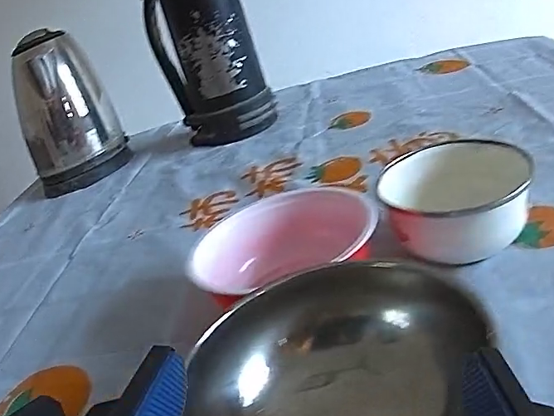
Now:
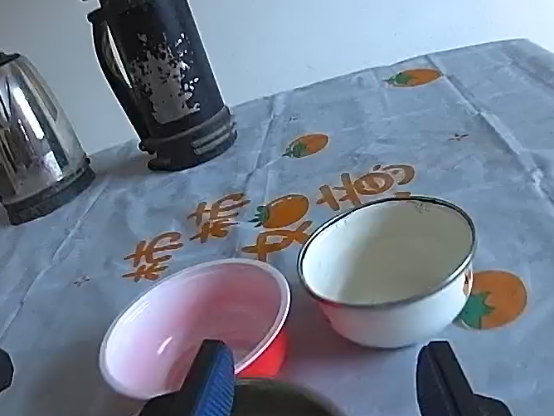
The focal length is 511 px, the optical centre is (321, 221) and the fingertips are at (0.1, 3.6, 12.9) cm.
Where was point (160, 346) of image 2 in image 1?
[243, 265]
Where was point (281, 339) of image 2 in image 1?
[367, 248]
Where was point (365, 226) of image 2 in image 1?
[431, 162]
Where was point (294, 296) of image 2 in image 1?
[378, 210]
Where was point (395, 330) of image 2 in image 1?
[467, 243]
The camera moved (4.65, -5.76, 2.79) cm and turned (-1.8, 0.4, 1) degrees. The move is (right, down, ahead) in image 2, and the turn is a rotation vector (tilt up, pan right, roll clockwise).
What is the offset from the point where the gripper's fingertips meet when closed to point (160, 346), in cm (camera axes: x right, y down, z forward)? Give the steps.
Match in image 1: (243, 265)
Lens distortion: large, but it mostly cancels out here
With the camera's turn undone = (243, 265) rotated by (1.8, -0.4, -1) degrees = (240, 250)
Disparity in y = 250 - 346 = -96 px
Pixels from centre = 250 - 221 = 29 px
Depth = (focal length * move down - pixels from centre * move ahead) / disparity = (511 * (-5.76) - 29 * 2.79) / (-96) = (-2943.36 - 80.91) / (-96) = -3024.27 / (-96) = 31.5 cm
Right of the camera ≈ -10.5 cm
Down from the camera ≈ 8.2 cm
From the fingertips = (right, down, depth) - fingertips = (-10.5, 8.2, 31.5) - (0.1, 3.6, 12.9) = (-10.6, 4.6, 18.6) cm
Would the fingertips close on that exact spot? no
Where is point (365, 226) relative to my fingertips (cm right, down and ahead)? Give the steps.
Match in image 1: (431, 162)
Lens distortion: small
With the camera's turn undone = (431, 162) rotated by (1.8, -0.4, -1) degrees = (427, 144)
Disparity in y = 144 - 226 = -82 px
Pixels from centre = 144 - 221 = -77 px
Depth = (focal length * move down - pixels from centre * move ahead) / disparity = (511 * (-5.76) - (-77) * 2.79) / (-82) = (-2943.36 - (-214.83)) / (-82) = -2728.53 / (-82) = 33.3 cm
Right of the camera = (x - centre x) * depth / focal length = (365 - 321) * 33.3 / 511 = 2.9 cm
Down from the camera = (y - centre y) * depth / focal length = (226 - 221) * 33.3 / 511 = 0.3 cm
From the fingertips = (right, down, depth) - fingertips = (2.9, 0.3, 33.3) - (0.1, 3.6, 12.9) = (2.8, -3.3, 20.4) cm
Would the fingertips close on that exact spot? no
